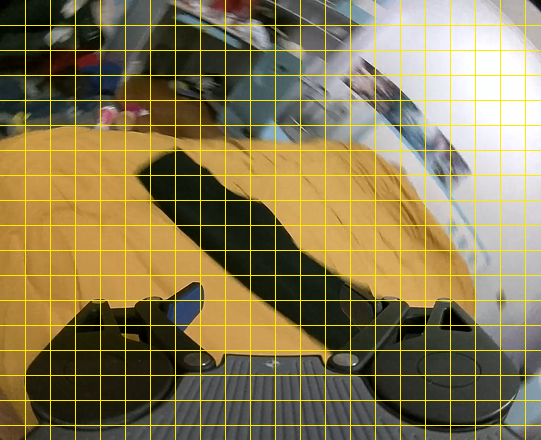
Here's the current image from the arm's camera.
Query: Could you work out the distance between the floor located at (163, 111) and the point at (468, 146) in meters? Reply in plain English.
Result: That's roughly 2.3 metres.
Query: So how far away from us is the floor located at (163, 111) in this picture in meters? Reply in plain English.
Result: Somewhere near 1.5 metres.
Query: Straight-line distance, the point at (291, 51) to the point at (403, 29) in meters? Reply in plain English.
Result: About 1.0 metres, straight-line.
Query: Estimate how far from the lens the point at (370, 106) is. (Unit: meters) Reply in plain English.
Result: Depth: 1.8 metres.
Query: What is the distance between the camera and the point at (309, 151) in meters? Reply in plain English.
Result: Roughly 0.9 metres.
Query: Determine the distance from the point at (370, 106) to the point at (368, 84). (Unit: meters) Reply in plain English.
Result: approx 0.2 metres
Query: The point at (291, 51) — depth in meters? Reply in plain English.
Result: 1.5 metres from the camera.
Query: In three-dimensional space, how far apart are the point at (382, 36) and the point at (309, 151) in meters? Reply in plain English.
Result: Estimated: 1.7 metres.
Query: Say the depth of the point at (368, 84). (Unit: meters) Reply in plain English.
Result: About 1.7 metres from the camera.
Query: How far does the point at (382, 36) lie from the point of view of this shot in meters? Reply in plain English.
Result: 1.5 metres.
